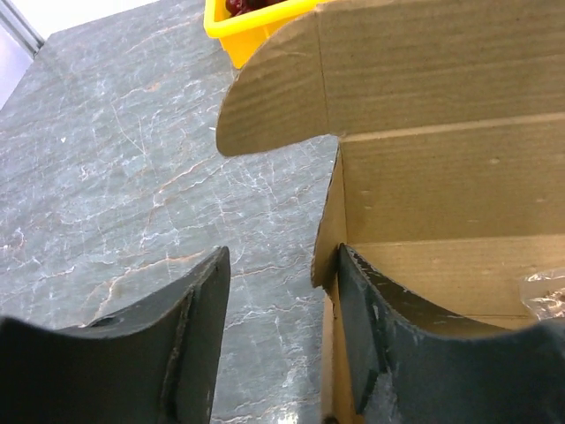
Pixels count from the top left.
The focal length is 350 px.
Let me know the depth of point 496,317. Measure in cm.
Around 16.8cm.
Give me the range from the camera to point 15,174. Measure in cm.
Around 40.4cm.
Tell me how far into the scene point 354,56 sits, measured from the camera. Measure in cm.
Around 11.1cm.
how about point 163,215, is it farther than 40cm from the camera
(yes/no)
No.
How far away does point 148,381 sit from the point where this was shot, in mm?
Around 62mm.
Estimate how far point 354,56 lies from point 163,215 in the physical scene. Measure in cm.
Around 24.5cm.
